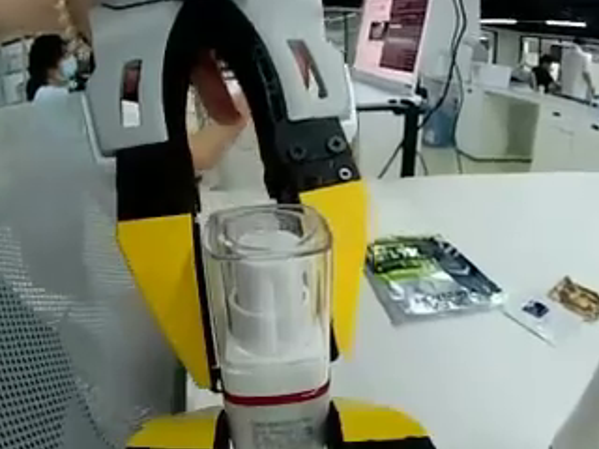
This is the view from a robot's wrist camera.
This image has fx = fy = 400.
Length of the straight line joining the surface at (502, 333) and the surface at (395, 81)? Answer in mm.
585 millimeters.
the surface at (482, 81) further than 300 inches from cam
Nope.
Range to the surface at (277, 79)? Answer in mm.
122 millimeters.
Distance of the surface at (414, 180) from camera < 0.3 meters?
Nope.
